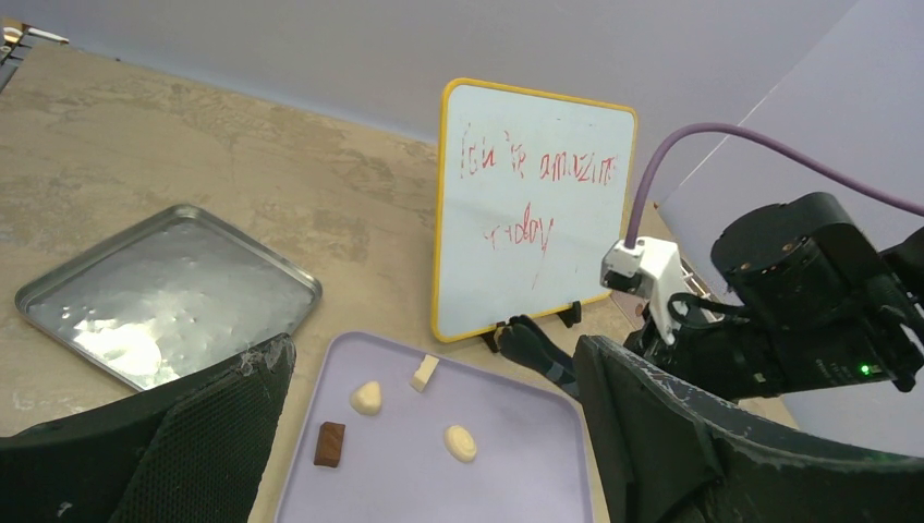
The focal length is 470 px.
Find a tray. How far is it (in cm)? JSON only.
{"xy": [399, 479], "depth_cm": 42.1}
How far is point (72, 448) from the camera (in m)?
0.064
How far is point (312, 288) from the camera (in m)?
0.513
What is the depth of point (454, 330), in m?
0.527
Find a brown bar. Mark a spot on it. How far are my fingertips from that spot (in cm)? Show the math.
Where the fingertips would meet: pixel (444, 345), depth ≈ 14.8 cm
Brown bar: pixel (331, 430), depth ≈ 40.9 cm
Ahead = object depth - fingertip depth = 40.9 - 14.8 = 26.1 cm
Right of the fingertips ≈ -11.3 cm
Down from the fingertips ≈ 11.9 cm
Straight-line distance = √(ahead² + right² + down²) = √(26.1² + (-11.3)² + 11.9²) = 30.8 cm
